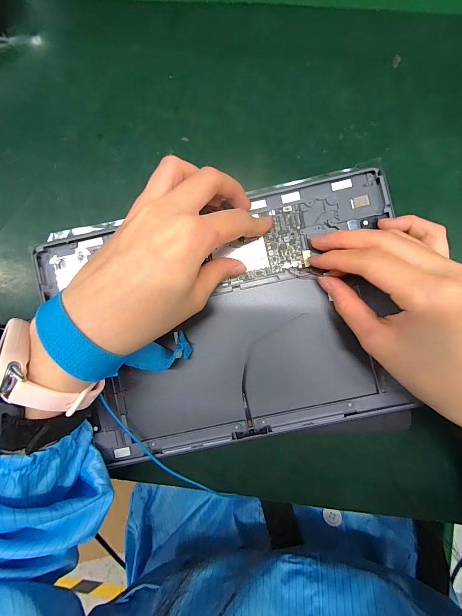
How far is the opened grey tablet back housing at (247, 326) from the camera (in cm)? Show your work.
Edge pixels: (40, 292), (393, 214)
Real span ≈ 26.2 cm
Span in the image = √((393 - 40)² + (292 - 214)²) = 362 px
Focal length ≈ 300 px
Distance from the camera = focal length · real span / span in the image = 300 · 26.2 / 362 = 21.7 cm
